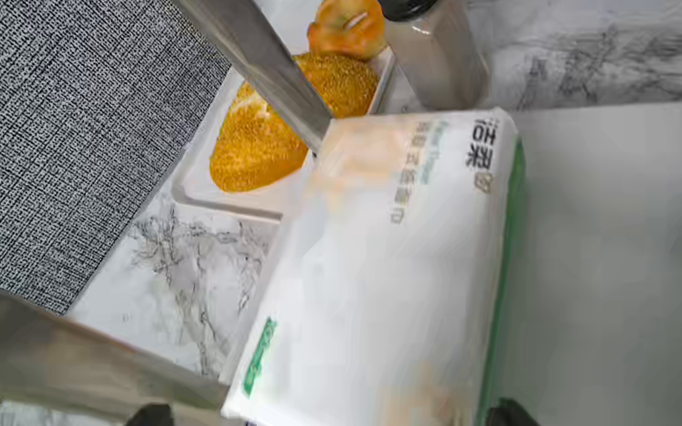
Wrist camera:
Estimate how far from the lens the spot at x=595, y=45 is. Roughly is fine. Say it as you would aloud.
thirty-two centimetres
what is distance of the spot at x=300, y=103 to the camera
Roughly is fine. Say it as you would aloud.
twenty-six centimetres
I'd like the distance from the camera to the spot at x=464, y=152. Roughly is fine. Say it as you would aloud.
eighteen centimetres
Depth of the spot at x=149, y=332 from the viewer? Roughly is fine. Say it as you would aloud.
forty-one centimetres
How far away does the spot at x=308, y=158 sit from the point where this was shot? Roughly is fine. Say it as you would aloud.
thirty-six centimetres
what's the real distance the spot at x=149, y=332 to the spot at x=464, y=152
Roughly is fine. Say it as you would aloud.
thirty-five centimetres
Is the spot at x=351, y=386 less than 9 centimetres from the camera? True or false?
false
